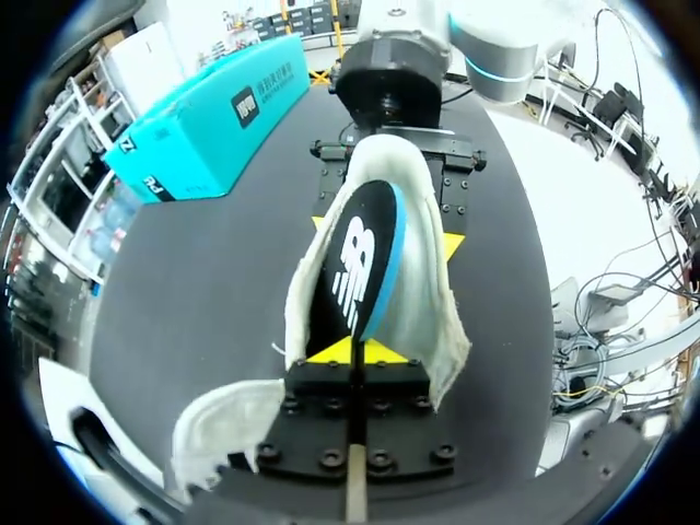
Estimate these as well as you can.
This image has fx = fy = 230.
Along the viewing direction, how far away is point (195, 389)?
approximately 165mm
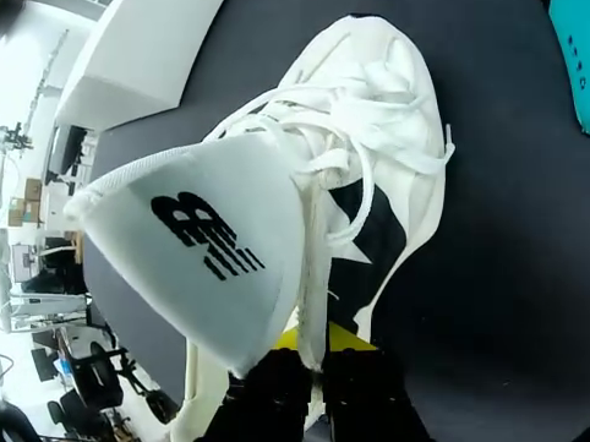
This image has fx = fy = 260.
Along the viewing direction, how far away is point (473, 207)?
approximately 132mm
